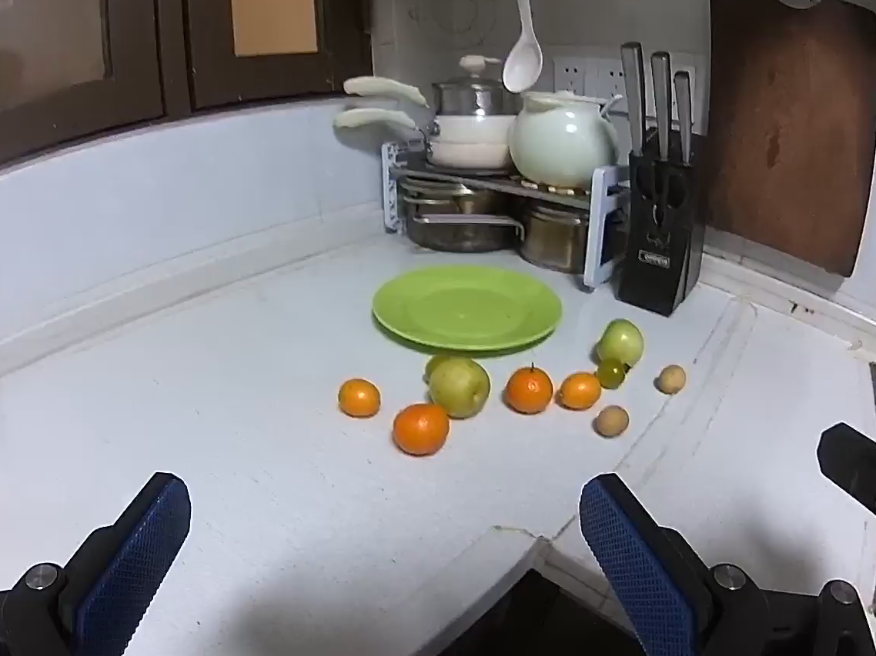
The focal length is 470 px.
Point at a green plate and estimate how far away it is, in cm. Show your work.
Position in the image: (456, 308)
Edges: (372, 308), (560, 308)
Size in pixels = 560 - 372 = 188 px
Physical size ≈ 21.9 cm
Distance from the camera = focal length · physical size / size in pixels = 470 · 21.9 / 188 = 54.8 cm
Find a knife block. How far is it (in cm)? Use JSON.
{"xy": [661, 262], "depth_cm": 51.4}
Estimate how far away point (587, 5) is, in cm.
57.5
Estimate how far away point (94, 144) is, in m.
0.50
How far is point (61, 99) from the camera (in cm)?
47.7
